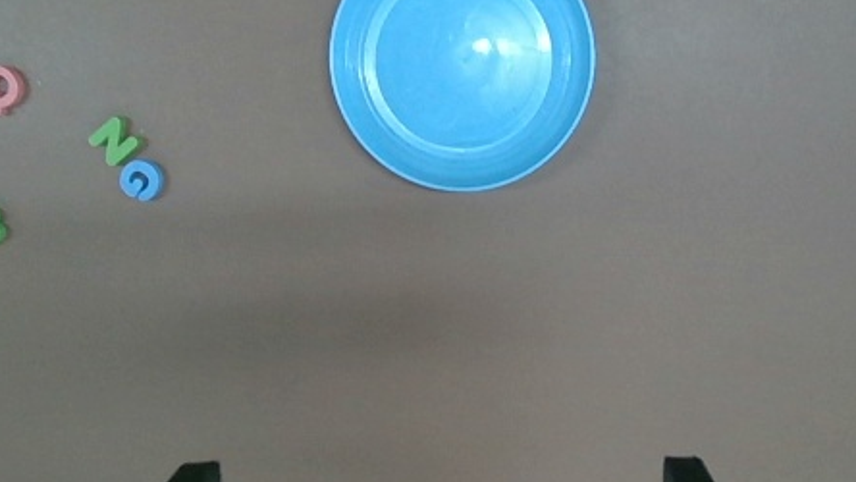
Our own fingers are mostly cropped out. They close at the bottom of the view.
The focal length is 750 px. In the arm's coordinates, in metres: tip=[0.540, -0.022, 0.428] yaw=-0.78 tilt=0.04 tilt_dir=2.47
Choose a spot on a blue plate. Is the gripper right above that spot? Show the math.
Blue plate: at (463, 37)
Going straight down, the gripper lands at: (497, 209)
Error right in the image ≈ -0.023 m
Error up in the image ≈ 0.133 m
Image right, in the arm's axes = (cos(yaw), sin(yaw)) = (cos(-0.78), sin(-0.78)) = (0.711, -0.703)
Image up, in the arm's axes = (-sin(yaw), cos(yaw)) = (0.703, 0.711)
Move = error right × image right + error up × image up = -0.023 × (0.711, -0.703) + 0.133 × (0.703, 0.711) = (0.077, 0.111) m
Goal = tip + move = (0.540, -0.022) + (0.077, 0.111) = (0.617, 0.089) m
Distance to move = √(0.077² + 0.111²) = 0.135 m
Lined up (within 0.02 m)? 0.135 ≥ 0.02, so no
